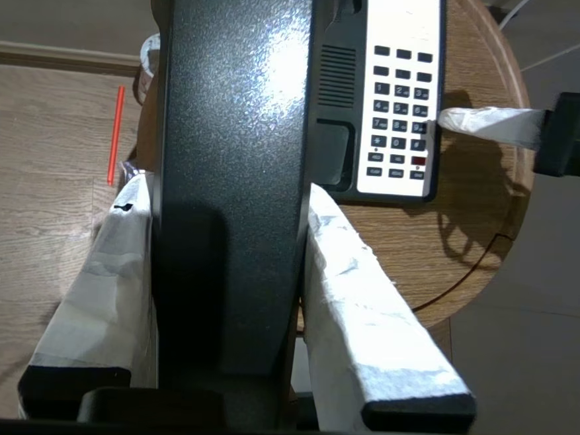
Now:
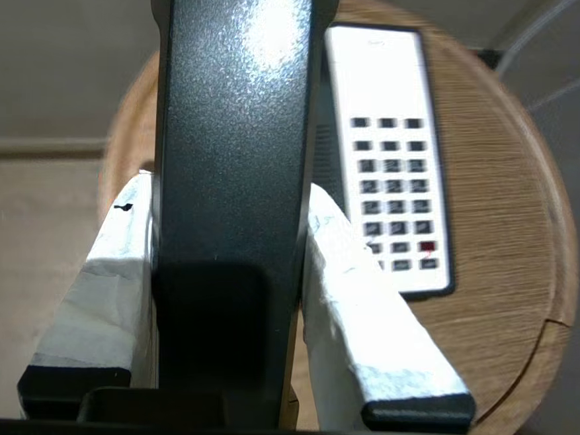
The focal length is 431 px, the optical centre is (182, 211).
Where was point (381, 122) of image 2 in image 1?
[398, 52]
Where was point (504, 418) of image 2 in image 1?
[451, 300]
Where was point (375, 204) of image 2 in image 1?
[383, 121]
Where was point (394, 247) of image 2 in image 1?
[392, 158]
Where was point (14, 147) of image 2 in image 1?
[32, 52]
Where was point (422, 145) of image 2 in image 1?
[428, 77]
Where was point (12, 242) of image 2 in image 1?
[24, 145]
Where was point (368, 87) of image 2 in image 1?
[393, 21]
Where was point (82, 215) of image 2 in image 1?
[92, 127]
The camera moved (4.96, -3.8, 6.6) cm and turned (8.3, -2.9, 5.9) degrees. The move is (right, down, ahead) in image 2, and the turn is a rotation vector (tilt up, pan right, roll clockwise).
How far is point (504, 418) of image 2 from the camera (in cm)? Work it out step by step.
Match in image 1: (451, 300)
Lens distortion: small
With the camera's turn undone = (451, 300) rotated by (-8.3, 2.9, -5.9) degrees = (505, 340)
Parallax in y = 340 - 418 = -78 px
Pixels from centre = 340 - 211 = 129 px
Depth = (focal length * move down - pixels from centre * move ahead) / parallax = (431 * (-3.8) - 129 * 6.6) / (-78) = (-1637.8 - 851.4) / (-78) = -2489.2 / (-78) = 31.9 cm
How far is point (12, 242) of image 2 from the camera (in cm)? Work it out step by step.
Match in image 1: (24, 145)
Lens distortion: small
With the camera's turn undone = (24, 145) rotated by (-8.3, 2.9, -5.9) degrees = (47, 223)
Parallax in x = 47 - 12 = 35 px
Pixels from centre = 47 - 182 = -135 px
Depth = (focal length * move right - pixels from centre * move ahead) / parallax = (431 * 4.96 - (-135) * 6.6) / 35 = (2137.76 - (-891)) / 35 = 3028.76 / 35 = 86.5 cm
